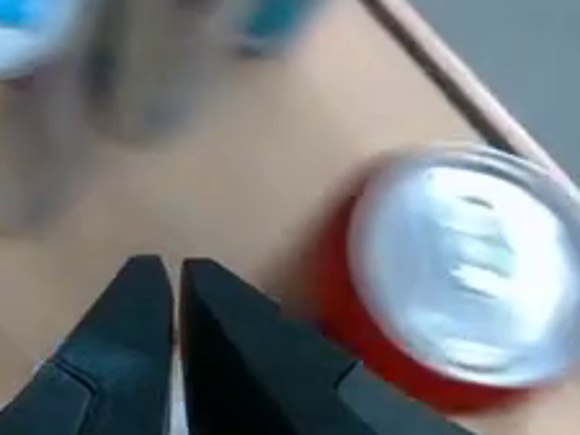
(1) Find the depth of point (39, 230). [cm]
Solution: 29.7 cm
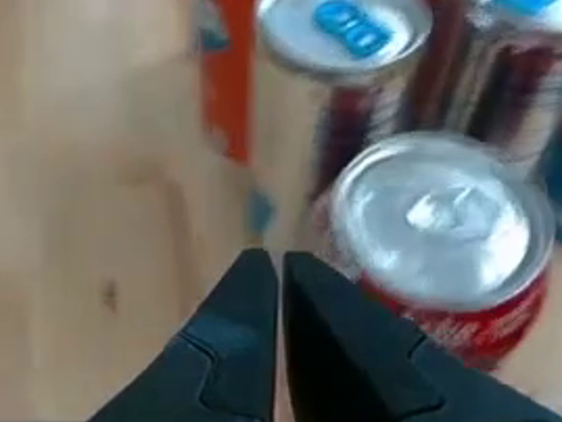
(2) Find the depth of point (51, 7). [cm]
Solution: 48.4 cm
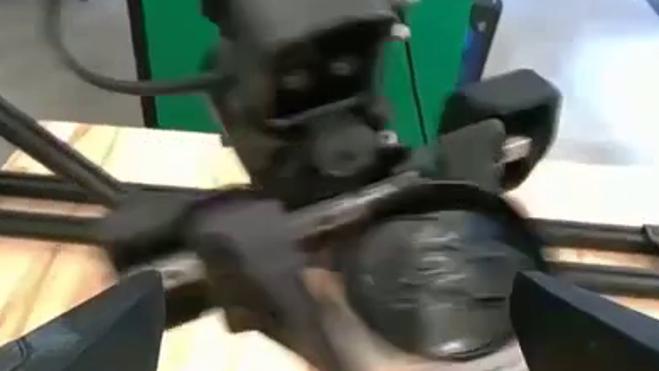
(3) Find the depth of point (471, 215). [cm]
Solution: 15.2 cm
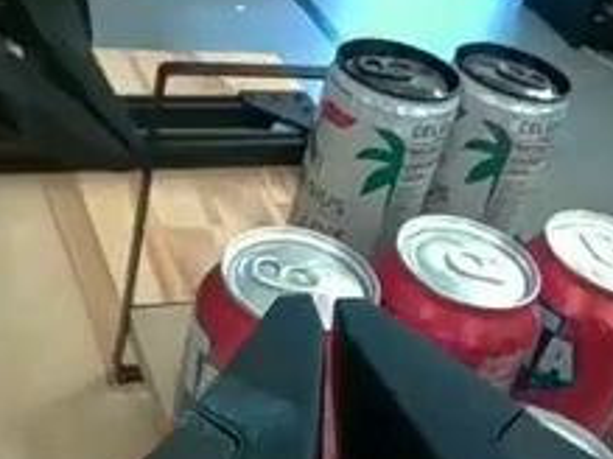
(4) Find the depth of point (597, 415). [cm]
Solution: 37.5 cm
